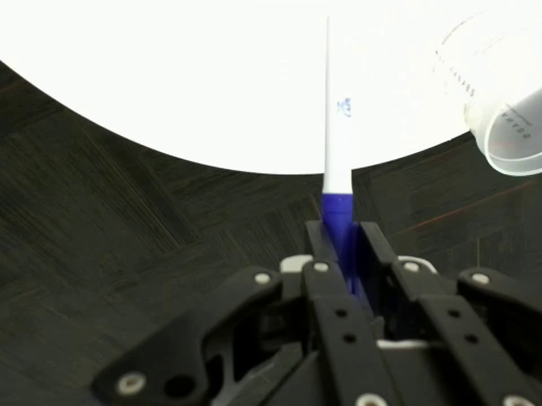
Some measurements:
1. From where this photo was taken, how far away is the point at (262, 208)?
Approximately 146 cm
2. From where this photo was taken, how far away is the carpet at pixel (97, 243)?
Approximately 143 cm
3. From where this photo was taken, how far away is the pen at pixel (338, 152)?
Approximately 16 cm
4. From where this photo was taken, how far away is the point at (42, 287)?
Approximately 153 cm
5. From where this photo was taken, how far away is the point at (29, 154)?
Approximately 115 cm
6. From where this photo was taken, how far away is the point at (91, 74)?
Approximately 30 cm
